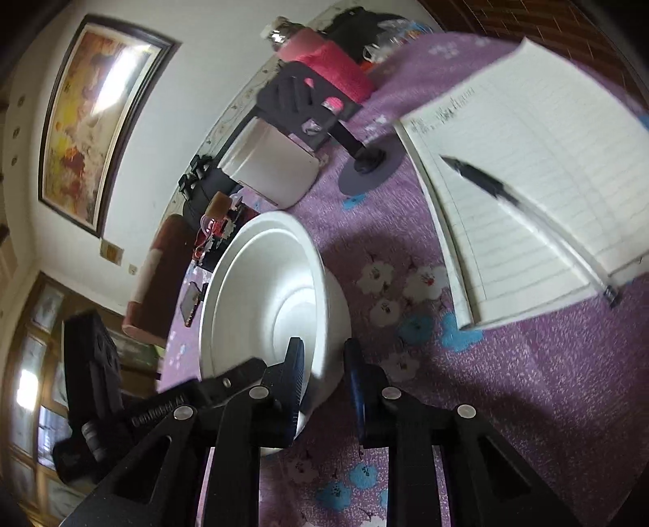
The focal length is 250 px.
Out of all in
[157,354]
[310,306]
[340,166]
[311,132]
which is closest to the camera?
[310,306]

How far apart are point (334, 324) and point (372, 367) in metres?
0.024

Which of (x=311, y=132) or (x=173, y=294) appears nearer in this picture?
(x=311, y=132)

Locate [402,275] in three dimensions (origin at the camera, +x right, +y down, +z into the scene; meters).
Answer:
(0.050, -0.002, 0.147)

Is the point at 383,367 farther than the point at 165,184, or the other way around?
the point at 165,184

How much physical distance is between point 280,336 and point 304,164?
20.6 cm

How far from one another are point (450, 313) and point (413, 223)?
0.069 metres

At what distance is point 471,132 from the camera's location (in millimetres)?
128

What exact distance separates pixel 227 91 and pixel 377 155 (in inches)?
57.98

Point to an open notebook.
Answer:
[527, 170]

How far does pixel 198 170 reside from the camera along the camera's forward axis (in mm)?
1345

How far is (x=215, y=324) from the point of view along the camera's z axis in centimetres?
18.0

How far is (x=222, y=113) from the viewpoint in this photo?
1203mm

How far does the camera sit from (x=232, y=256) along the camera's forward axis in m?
0.182

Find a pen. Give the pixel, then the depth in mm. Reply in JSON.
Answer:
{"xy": [487, 187], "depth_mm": 109}

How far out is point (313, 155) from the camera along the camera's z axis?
313mm

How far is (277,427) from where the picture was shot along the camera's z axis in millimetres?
65

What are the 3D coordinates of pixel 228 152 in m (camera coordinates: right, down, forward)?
(-0.121, -0.167, 0.281)

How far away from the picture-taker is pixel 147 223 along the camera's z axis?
1.746 meters
